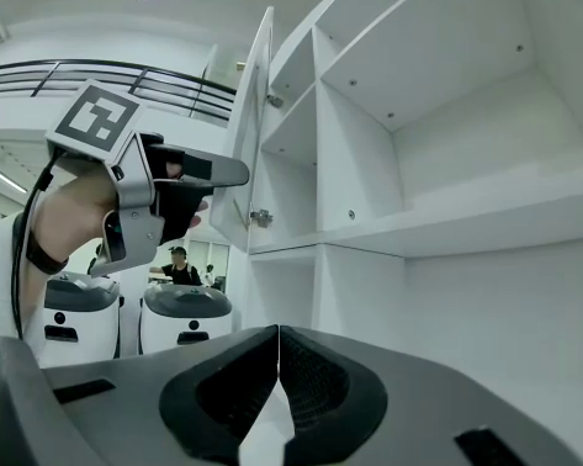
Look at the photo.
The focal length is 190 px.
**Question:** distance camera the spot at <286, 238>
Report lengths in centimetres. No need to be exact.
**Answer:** I'd say 53 cm.

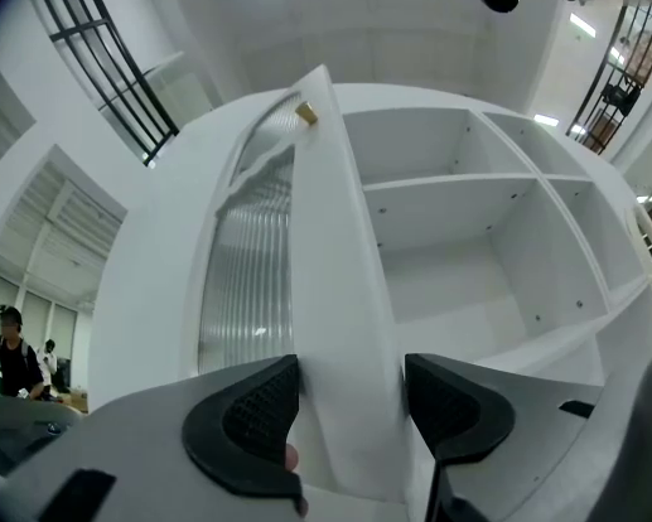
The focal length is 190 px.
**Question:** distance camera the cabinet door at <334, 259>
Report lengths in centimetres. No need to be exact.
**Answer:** I'd say 11 cm.

